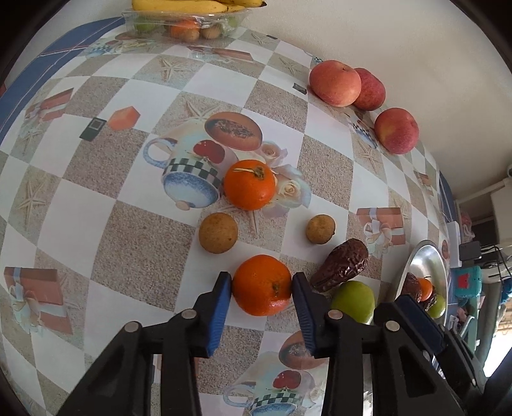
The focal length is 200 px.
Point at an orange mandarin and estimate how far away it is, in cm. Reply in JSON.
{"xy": [261, 285], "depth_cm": 10.8}
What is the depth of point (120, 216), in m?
0.114
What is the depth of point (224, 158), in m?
0.151
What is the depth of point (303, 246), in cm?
15.9
